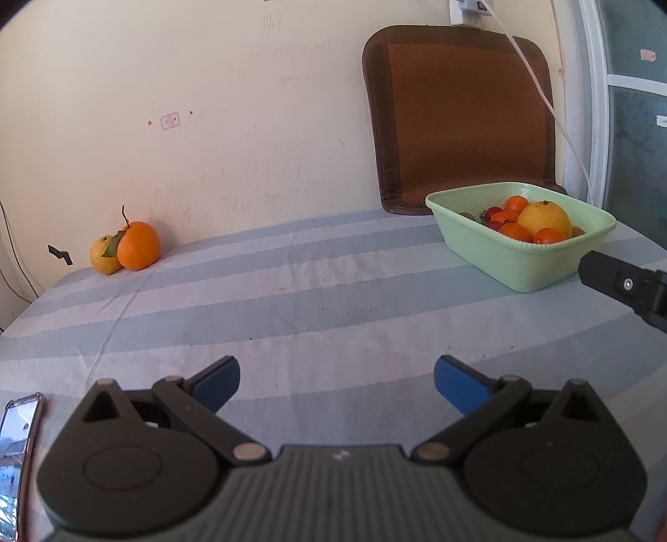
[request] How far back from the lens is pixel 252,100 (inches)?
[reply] 15.7
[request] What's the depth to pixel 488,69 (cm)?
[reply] 37.8
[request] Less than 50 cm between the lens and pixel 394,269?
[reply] yep
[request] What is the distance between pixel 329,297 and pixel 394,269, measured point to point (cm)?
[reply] 7.2
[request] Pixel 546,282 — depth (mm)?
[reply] 225
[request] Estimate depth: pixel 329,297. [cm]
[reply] 27.1
